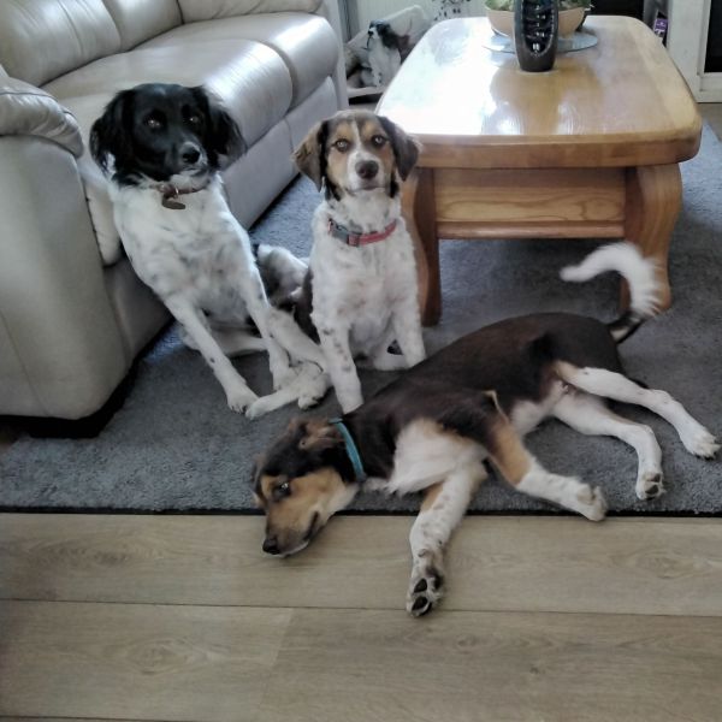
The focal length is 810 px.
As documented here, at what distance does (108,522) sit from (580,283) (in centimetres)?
149

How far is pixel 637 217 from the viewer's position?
201 centimetres

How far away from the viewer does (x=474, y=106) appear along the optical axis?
216cm

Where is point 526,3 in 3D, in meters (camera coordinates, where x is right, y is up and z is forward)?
(0.47, 1.02, 2.29)

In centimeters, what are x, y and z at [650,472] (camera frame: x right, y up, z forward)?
(56, -22, 157)

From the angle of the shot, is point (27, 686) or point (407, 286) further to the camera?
point (407, 286)

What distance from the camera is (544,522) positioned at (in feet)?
5.08

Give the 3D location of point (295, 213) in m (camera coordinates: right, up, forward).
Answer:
(-0.25, 0.57, 3.11)

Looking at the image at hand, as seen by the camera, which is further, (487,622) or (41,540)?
(41,540)

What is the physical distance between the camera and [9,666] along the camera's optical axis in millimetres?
1416

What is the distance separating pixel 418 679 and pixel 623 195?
1.36 metres

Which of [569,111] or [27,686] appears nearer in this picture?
[27,686]

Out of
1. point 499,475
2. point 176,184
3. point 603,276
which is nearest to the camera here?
point 499,475

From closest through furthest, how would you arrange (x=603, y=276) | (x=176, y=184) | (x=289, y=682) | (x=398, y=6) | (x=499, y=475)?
(x=289, y=682) → (x=499, y=475) → (x=176, y=184) → (x=603, y=276) → (x=398, y=6)

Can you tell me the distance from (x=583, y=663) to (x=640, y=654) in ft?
0.30

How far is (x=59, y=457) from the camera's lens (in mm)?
1949

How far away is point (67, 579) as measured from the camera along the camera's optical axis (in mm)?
1596

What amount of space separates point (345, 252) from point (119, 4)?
2.05 m

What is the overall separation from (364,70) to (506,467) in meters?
3.50

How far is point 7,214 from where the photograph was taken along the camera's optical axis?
1.70m

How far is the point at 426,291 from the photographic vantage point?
7.30ft

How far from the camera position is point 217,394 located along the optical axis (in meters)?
2.12

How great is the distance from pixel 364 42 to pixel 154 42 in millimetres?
1537
